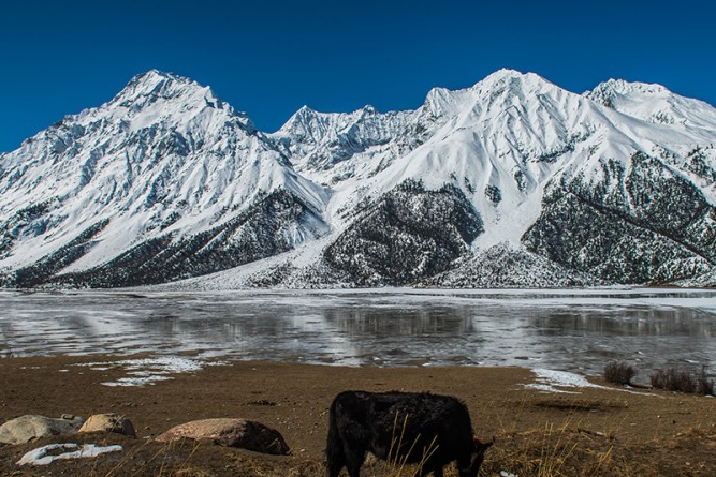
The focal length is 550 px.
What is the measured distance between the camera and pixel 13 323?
4942cm

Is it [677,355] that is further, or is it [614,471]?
[677,355]

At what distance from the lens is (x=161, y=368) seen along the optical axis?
2300cm

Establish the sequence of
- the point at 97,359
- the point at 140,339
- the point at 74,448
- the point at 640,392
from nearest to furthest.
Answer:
the point at 74,448 → the point at 640,392 → the point at 97,359 → the point at 140,339

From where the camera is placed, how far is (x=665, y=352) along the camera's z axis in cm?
2931

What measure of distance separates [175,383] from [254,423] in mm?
11321

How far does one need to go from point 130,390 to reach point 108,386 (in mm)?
1293

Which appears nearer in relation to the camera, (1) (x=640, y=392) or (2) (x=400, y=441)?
(2) (x=400, y=441)

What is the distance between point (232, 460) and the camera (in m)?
7.33

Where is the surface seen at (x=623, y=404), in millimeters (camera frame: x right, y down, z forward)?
(7518, 4731, 15338)

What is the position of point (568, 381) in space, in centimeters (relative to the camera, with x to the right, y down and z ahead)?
(793, 540, 2043)

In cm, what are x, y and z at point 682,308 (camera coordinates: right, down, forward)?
(3653, 791, 6095)

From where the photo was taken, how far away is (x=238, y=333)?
4051 centimetres

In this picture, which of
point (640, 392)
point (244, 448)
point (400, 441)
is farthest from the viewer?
point (640, 392)

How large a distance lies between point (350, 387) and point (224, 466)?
1220cm

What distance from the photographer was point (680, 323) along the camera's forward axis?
147 ft

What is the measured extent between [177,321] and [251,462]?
1873 inches

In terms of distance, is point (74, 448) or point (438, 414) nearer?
point (438, 414)

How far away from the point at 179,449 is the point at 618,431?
882 centimetres

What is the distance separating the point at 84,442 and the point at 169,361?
1798 centimetres

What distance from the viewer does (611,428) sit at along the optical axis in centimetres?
1161

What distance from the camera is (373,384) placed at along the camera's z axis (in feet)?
63.5

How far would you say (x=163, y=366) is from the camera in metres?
23.6
